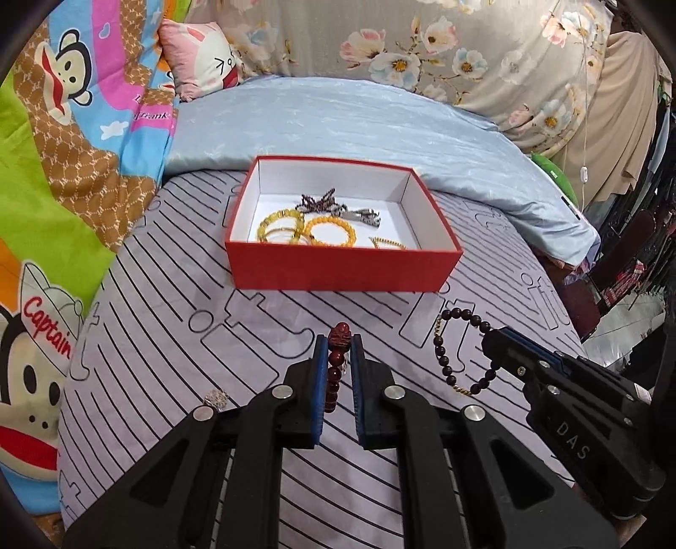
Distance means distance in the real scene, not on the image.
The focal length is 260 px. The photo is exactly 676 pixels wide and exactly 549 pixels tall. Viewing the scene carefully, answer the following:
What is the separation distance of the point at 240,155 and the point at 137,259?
0.236m

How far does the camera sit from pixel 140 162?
0.324 m

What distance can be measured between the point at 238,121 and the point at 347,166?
1.070ft

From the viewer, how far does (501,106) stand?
861 millimetres

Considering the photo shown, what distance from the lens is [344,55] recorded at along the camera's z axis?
802 mm

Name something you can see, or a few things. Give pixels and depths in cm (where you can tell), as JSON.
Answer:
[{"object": "red bead bracelet", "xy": [336, 367]}, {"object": "dark bracelet", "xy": [458, 350]}, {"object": "striped bed sheet", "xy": [168, 330], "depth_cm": 20.8}]

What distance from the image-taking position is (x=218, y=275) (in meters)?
0.260

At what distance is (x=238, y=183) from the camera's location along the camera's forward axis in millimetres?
379

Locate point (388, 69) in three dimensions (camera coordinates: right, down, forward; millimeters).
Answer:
(216, -890, 853)

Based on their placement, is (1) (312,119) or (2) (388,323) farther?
(1) (312,119)

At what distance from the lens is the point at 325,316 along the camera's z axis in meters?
0.249

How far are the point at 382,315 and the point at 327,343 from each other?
5.82 inches

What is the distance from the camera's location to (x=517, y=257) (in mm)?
360

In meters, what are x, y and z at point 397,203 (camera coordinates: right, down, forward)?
(0.095, -0.114, 0.400)

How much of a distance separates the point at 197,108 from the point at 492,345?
82.4 cm

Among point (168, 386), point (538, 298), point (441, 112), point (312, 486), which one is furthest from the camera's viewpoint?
point (441, 112)

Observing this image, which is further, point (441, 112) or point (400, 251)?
point (441, 112)

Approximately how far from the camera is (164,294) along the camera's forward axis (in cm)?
23.1
